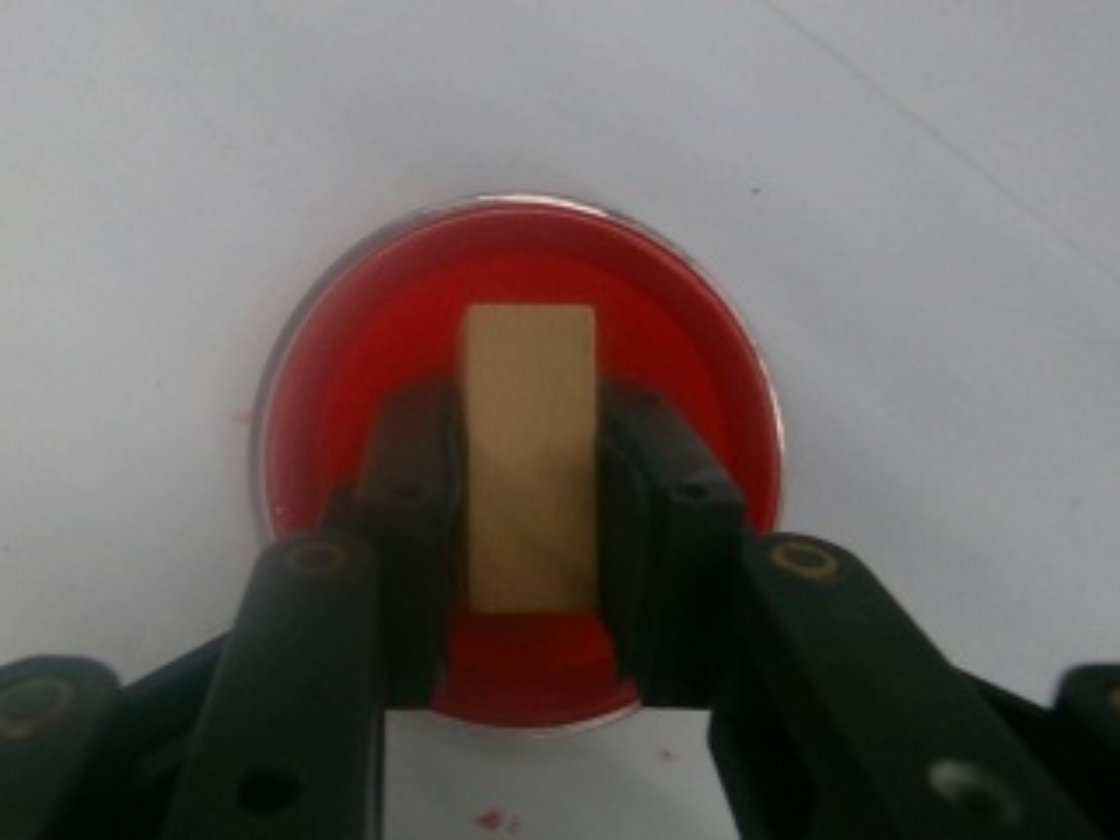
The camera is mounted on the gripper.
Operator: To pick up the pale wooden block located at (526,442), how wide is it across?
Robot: about 0.5 inches
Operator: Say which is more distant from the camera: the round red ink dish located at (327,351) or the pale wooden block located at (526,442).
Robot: the round red ink dish
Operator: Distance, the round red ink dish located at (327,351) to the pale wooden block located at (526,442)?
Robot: about 1.7 inches
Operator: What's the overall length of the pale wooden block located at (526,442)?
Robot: about 1.2 inches
